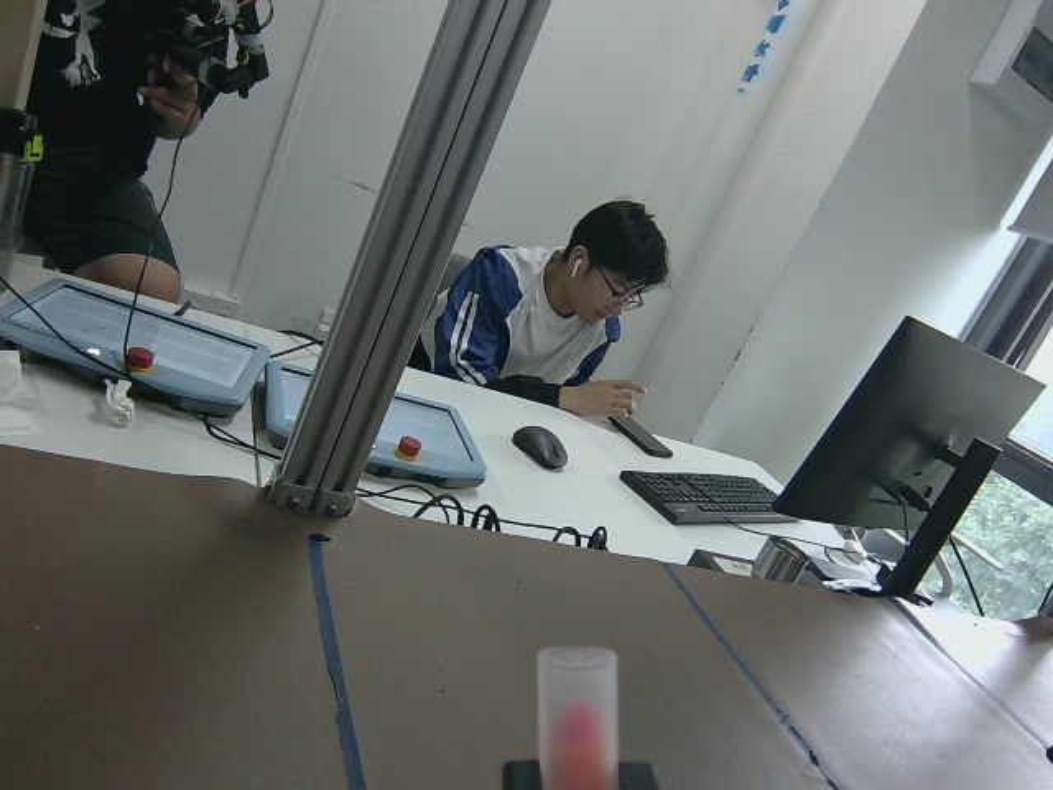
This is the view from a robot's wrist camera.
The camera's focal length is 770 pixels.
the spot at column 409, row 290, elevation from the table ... 21.4 cm.
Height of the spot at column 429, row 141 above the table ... 32.0 cm.
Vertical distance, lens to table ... 33.9 cm.
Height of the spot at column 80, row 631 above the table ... 0.0 cm.
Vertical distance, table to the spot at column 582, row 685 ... 25.0 cm.
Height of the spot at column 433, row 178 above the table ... 29.7 cm.
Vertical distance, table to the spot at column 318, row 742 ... 0.0 cm.
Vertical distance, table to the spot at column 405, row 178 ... 28.9 cm.
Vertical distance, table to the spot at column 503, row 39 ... 40.3 cm.
